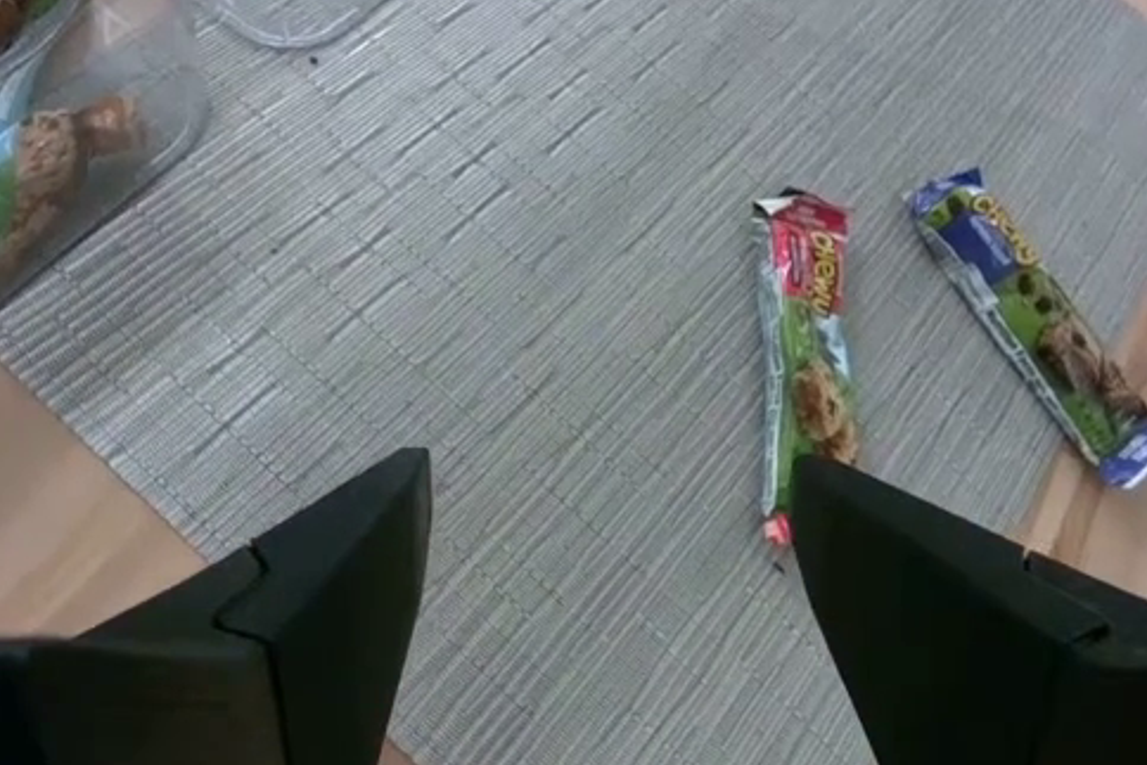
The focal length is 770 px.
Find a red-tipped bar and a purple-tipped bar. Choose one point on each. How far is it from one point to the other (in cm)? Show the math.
Red-tipped bar: at (802, 351), depth ≈ 28.7 cm
Purple-tipped bar: at (1039, 323), depth ≈ 31.7 cm
Difference in the image plane ≈ 11.0 cm
Depth difference = 31.7 - 28.7 = 3.0 cm
Distance = sqrt(difference in the image plane^2 + depth difference^2) = sqrt(11.0^2 + 3.0^2) = 11.4 cm
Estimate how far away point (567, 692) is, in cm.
24.9
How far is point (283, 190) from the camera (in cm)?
28.9
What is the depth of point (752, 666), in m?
0.263
